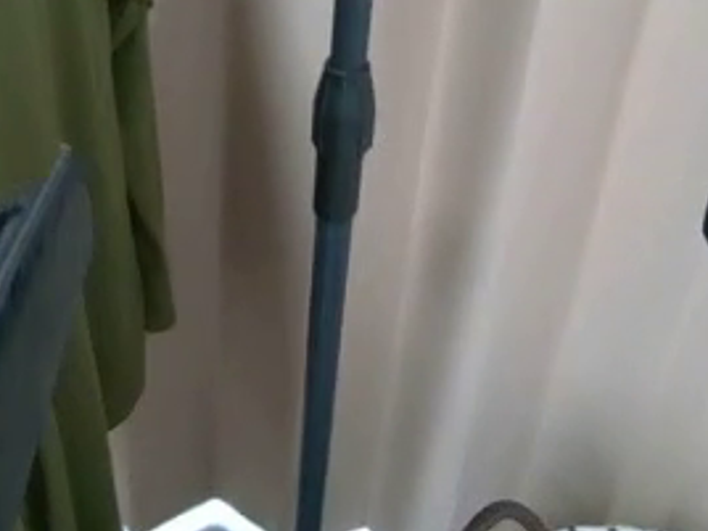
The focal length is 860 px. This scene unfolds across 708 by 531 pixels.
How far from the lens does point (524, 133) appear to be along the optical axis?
75.0cm

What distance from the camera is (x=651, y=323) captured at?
35.87 inches

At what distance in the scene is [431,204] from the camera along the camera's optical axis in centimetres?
79.9

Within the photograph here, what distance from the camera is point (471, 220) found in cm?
81.5

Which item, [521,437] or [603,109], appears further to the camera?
[521,437]

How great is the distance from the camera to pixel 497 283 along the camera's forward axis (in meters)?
0.87

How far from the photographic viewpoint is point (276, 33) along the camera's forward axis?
26.90 inches

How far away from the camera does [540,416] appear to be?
100.4 cm

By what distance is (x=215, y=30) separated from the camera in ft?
2.23

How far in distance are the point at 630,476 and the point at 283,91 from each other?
680 mm

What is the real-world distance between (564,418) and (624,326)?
6.05 inches

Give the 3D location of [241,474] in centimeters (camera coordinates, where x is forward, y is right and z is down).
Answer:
(106.3, -13.9, 25.7)

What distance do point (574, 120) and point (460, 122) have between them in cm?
9.9

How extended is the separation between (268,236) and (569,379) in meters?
0.38

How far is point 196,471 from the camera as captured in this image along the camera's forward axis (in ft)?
3.50

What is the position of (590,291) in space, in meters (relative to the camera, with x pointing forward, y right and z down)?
(0.880, 0.241, 0.027)

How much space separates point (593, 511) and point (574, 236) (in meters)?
0.47

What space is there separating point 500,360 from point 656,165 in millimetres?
282

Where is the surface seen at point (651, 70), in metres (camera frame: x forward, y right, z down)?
(0.709, 0.247, -0.163)
